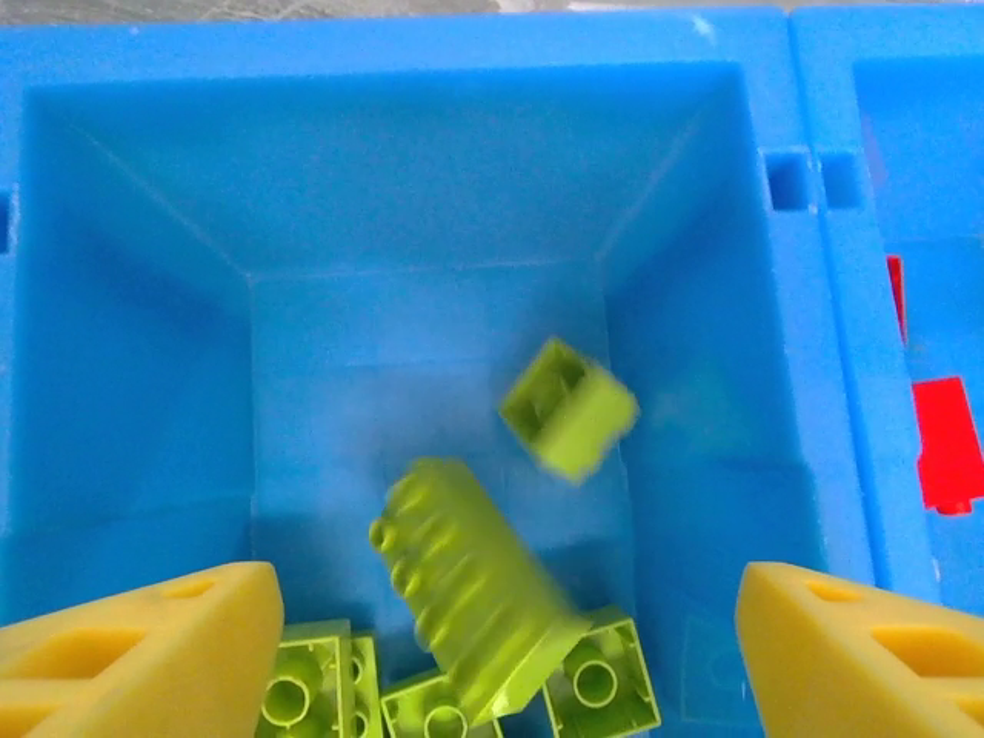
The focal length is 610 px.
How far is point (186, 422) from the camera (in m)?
0.156
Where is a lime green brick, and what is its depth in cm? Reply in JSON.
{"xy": [569, 411], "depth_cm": 17.7}
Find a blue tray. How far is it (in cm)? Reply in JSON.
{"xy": [299, 242], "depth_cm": 17.8}
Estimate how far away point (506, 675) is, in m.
0.133
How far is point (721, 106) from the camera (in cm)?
12.2
